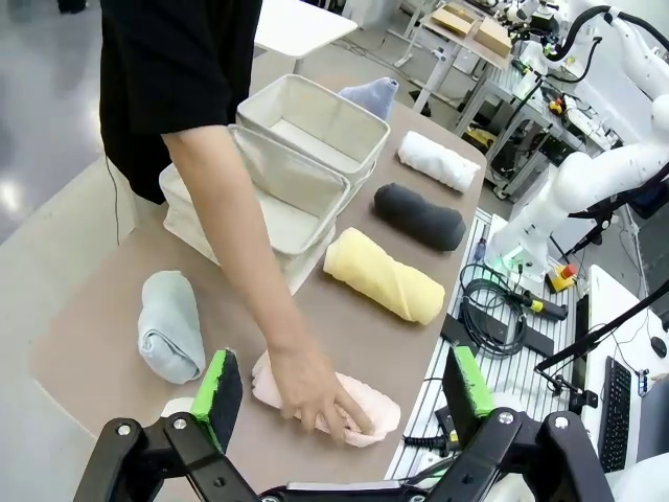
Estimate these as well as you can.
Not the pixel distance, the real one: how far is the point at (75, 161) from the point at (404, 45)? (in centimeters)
Approximately 340.5 centimeters.
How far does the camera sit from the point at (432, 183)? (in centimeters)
96.0 centimeters.
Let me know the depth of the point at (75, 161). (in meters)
It's 1.691 meters away.
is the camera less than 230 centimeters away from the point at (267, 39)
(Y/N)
Y.
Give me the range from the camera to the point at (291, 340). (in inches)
The point at (291, 340) sits about 18.8 inches away.
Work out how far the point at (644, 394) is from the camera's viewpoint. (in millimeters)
Estimated at 857 millimeters.
